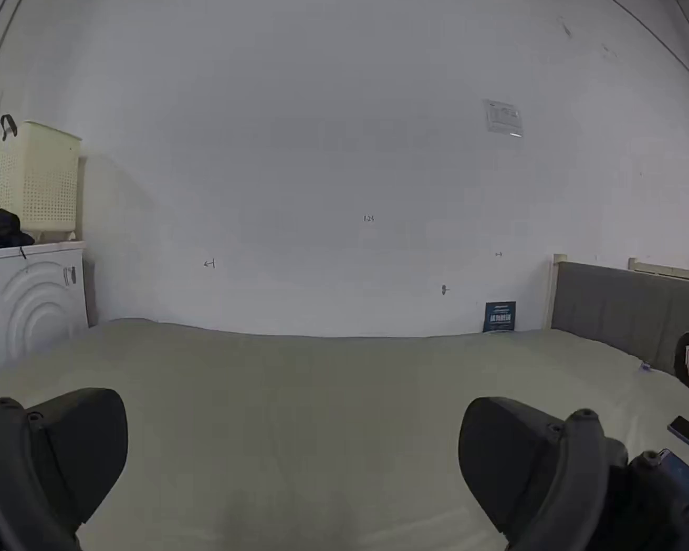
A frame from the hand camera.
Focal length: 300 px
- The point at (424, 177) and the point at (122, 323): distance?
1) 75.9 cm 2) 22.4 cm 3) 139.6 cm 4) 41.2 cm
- 3) 139.6 cm
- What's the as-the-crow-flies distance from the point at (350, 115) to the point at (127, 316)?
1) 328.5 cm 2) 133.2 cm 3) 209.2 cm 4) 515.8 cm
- 2) 133.2 cm
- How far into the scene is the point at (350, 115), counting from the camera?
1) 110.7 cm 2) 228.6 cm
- 1) 110.7 cm
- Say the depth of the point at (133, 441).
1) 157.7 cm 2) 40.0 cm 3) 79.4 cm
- 2) 40.0 cm
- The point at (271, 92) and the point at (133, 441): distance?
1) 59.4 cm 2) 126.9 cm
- 2) 126.9 cm
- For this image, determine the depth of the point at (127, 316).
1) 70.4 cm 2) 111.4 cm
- 2) 111.4 cm
